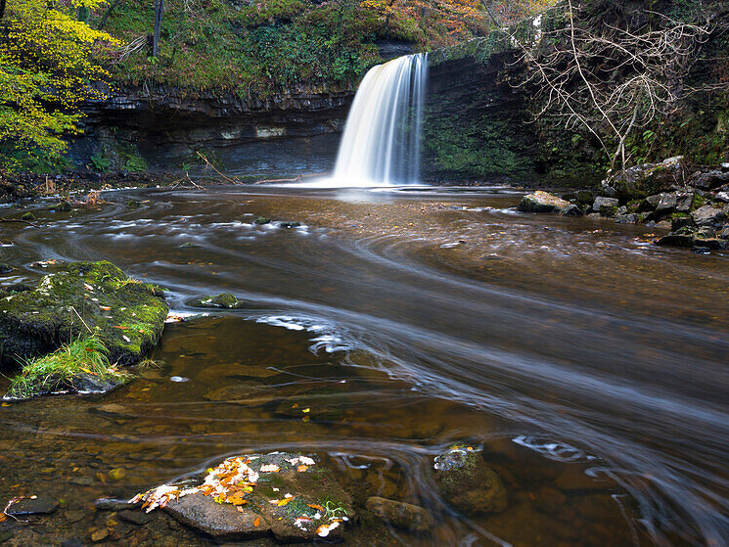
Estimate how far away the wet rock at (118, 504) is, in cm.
171.1
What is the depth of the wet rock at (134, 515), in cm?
165.9
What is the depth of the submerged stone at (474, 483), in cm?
188.7
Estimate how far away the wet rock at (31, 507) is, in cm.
168.2
